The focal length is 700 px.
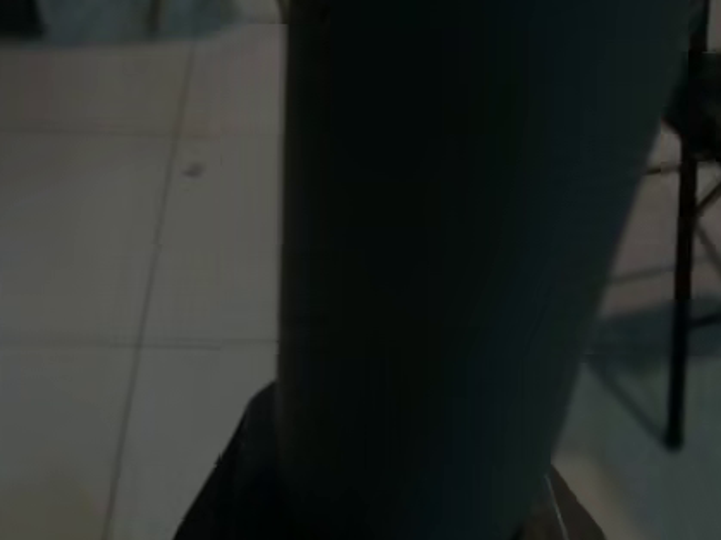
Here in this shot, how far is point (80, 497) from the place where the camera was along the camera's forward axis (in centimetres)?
80.0

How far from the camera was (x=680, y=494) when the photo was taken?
89.4cm

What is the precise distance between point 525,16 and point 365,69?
0.01 m

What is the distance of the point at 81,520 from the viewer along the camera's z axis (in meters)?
0.78

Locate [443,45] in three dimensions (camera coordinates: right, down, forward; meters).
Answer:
(0.005, -0.015, 0.049)

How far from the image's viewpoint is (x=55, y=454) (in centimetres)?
83.5

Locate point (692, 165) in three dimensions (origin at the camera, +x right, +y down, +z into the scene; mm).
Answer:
(395, -123, 861)

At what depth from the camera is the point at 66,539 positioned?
76.4 centimetres

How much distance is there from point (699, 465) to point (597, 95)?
101.7cm

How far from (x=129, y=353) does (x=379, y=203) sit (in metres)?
0.97

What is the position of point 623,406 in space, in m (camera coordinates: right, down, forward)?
(0.372, 0.195, 0.993)

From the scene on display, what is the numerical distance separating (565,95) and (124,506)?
856mm

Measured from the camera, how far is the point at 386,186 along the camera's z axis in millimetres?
56

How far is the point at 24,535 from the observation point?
76.1 cm

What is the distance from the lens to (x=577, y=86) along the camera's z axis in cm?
5.2

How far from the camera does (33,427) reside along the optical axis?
85.6 cm
